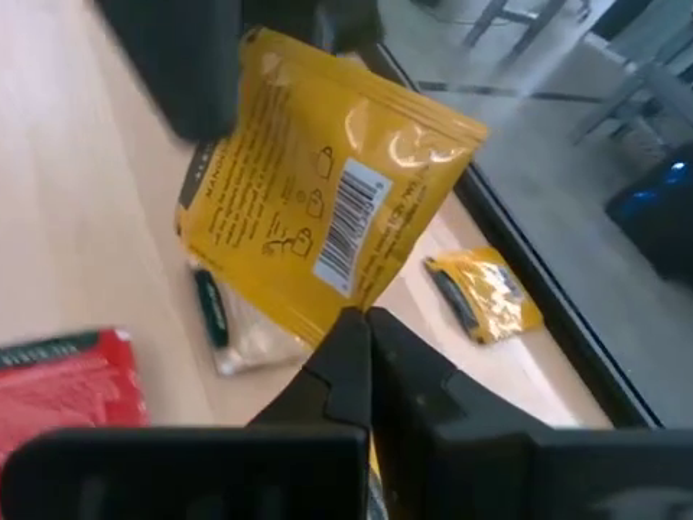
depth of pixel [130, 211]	23.5 cm
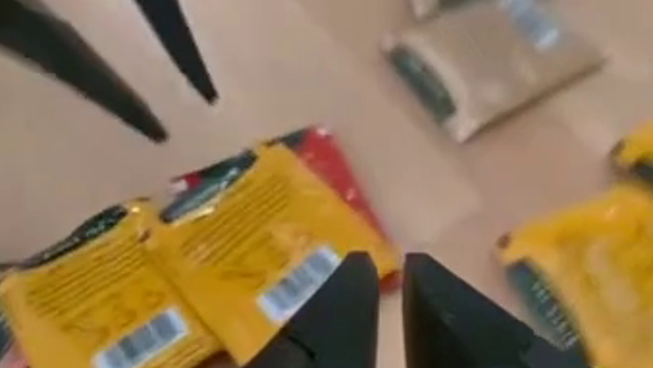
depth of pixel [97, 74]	18.5 cm
